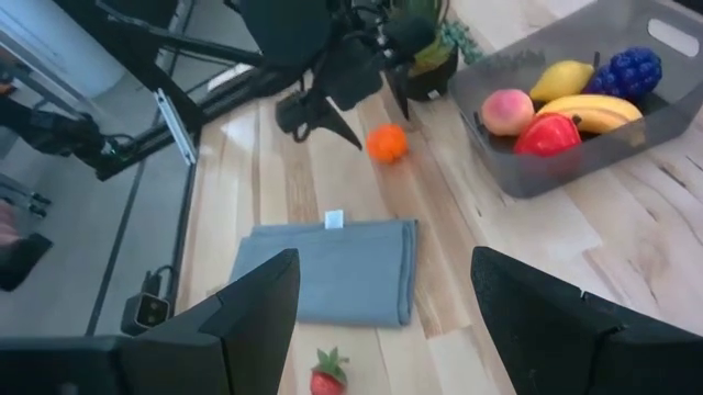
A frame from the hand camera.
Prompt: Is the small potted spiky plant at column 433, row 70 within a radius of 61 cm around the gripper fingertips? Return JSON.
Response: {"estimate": true}

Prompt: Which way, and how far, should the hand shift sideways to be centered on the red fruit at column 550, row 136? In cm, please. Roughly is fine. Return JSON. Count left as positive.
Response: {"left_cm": -17}

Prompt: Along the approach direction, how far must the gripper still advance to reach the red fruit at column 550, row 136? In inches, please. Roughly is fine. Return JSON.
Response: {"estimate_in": 9}

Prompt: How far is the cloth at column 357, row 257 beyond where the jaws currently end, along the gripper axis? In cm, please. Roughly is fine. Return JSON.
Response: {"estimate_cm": 25}

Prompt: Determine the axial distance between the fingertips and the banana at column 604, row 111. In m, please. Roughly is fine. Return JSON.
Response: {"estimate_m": 0.25}

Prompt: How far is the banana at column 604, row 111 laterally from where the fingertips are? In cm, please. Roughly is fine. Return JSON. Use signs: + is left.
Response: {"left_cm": -23}

